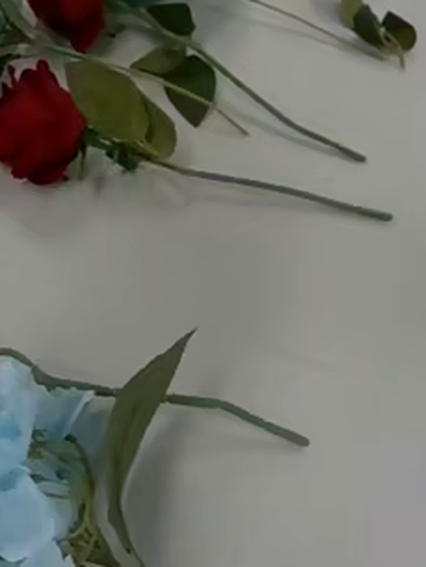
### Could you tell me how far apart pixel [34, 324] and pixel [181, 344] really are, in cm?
Straight line: 11.1 centimetres.

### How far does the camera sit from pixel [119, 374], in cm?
Pixel [119, 374] sits about 45.3 centimetres away.

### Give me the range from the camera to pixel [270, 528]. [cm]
43.4 centimetres or so.

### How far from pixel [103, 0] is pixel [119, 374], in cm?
Close to 32.9 centimetres.

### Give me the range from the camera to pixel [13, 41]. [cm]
Approximately 51.5 centimetres.

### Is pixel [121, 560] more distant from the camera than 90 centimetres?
no

